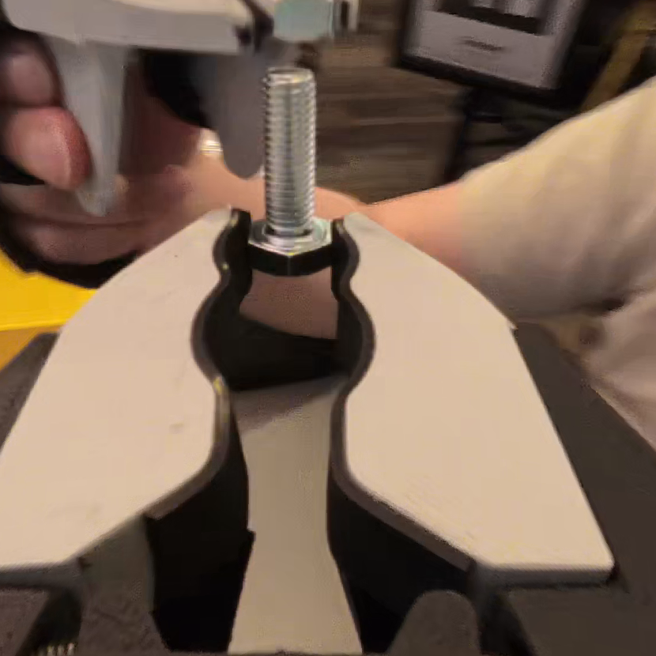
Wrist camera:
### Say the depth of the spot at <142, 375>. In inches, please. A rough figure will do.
Depth: 3 inches.

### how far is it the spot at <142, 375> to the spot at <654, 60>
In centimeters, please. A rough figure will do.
Somewhere around 198 centimeters.

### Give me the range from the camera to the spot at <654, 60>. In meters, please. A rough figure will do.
Close to 1.69 meters.

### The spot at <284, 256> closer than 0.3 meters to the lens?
Yes

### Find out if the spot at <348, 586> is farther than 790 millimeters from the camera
No

